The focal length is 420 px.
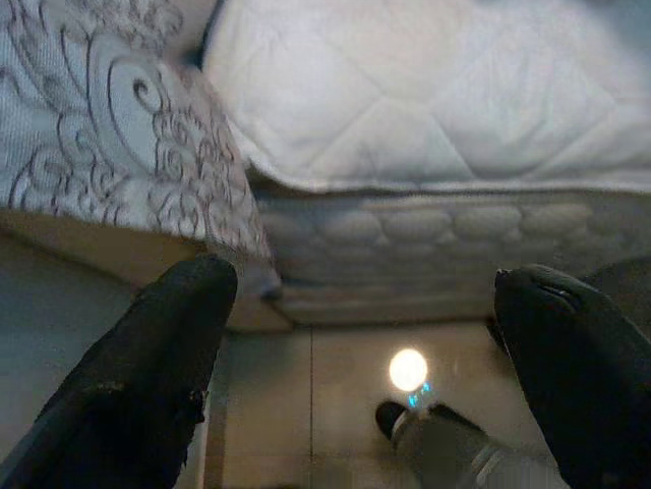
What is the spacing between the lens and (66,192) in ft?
0.579

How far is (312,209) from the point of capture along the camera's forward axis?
1.269 ft

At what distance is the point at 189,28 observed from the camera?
34.0 centimetres

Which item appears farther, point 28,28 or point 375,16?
point 375,16

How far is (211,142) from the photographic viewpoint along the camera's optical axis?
27.7cm

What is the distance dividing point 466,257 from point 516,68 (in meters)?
0.219

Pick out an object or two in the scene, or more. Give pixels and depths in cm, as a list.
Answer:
- tiled floor (346, 406): 78.6 cm

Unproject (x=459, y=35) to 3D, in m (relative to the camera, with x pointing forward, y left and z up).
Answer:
(0.331, -0.105, 0.171)

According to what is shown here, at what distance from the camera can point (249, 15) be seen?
35.1cm

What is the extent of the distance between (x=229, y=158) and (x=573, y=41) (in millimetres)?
285

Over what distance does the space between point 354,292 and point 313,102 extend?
1.131ft

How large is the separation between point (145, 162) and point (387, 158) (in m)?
0.190

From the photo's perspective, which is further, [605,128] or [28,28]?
[605,128]

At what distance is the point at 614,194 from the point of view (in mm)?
358

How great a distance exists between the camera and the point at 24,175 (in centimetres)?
16.3

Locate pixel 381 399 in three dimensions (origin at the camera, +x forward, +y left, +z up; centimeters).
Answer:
(78.4, -10.0, -29.3)

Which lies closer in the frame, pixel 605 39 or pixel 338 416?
pixel 605 39

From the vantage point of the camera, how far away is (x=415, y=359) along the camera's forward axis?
79.6 cm
